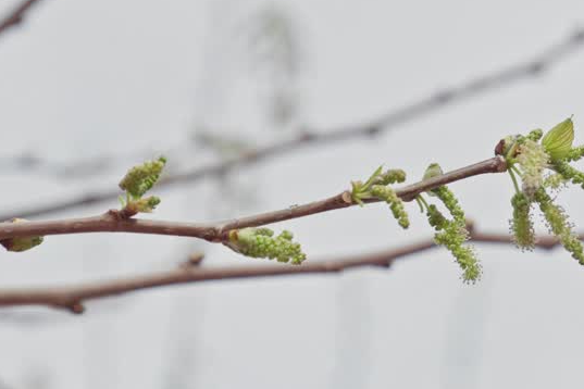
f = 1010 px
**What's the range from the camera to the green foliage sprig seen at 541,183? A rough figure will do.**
353 millimetres

